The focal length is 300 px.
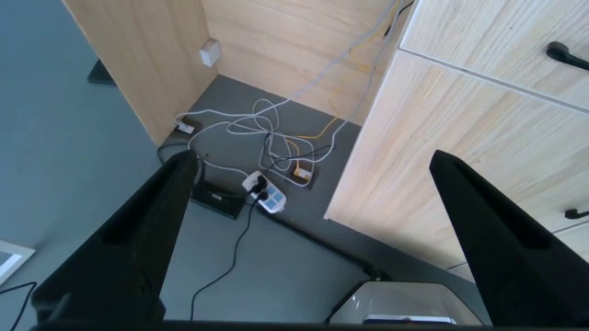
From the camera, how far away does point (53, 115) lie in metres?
1.15

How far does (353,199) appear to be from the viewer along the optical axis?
825 mm

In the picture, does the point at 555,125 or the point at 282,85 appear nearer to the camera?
the point at 555,125

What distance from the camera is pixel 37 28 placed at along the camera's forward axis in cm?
135.1

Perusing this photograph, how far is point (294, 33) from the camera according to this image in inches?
38.78

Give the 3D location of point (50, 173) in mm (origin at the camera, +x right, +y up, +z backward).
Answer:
(-828, -13, -1043)

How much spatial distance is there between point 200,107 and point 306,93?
419 mm

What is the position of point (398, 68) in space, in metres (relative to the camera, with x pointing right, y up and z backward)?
(0.154, 0.150, -0.456)

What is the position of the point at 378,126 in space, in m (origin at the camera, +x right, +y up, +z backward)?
(0.156, 0.080, -0.569)

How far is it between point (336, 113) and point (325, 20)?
0.38m

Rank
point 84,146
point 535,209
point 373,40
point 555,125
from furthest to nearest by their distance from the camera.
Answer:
point 84,146, point 373,40, point 535,209, point 555,125

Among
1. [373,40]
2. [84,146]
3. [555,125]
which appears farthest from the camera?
[84,146]

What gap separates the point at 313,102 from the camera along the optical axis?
1202mm

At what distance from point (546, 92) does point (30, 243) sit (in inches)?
50.49

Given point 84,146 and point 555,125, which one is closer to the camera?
point 555,125

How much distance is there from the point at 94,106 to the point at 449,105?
4.084 ft

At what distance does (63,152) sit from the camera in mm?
1085

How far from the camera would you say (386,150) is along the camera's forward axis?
61.4 cm

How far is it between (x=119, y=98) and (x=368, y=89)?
0.96 metres

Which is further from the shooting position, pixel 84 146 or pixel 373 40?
pixel 84 146

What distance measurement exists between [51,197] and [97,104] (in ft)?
1.29

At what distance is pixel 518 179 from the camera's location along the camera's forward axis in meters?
0.54

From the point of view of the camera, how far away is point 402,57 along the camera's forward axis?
1.442 ft
